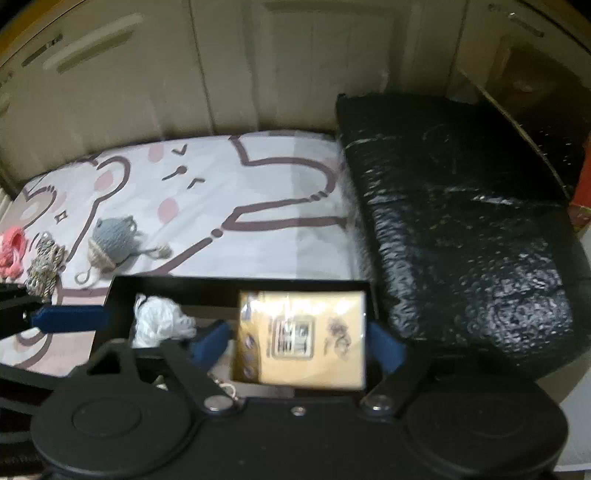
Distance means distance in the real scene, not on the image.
Could you work out the distance between point 259,366 and point 372,38? Answer in a sentence. -> From point 259,366 to point 372,38 it is 36.6 cm.
Can you tell how far point 381,182 is from the camera? Answer in a sentence. -> The distance between the lens and point 381,182 is 22.2 cm.
Guess how far point 321,87 is from the lens. Answer in a sentence. -> Point 321,87 has a depth from the camera of 32.2 cm.
Need depth of point 372,38 from the camera. Answer in a sentence. -> The camera sees point 372,38 at a depth of 25.2 cm.
I'd like to know how much farther point 223,149 is than point 259,366 from where the camera is. Answer in a sentence. -> The range offset of point 223,149 beyond point 259,366 is 24.2 cm.
Am I right that point 157,146 is closer to the camera than point 396,319, or not? Answer yes or no. -> No
From point 321,87, how far is point 396,319? Answer in a sentence. -> Point 396,319 lies at a distance from point 321,87 of about 31.6 cm.
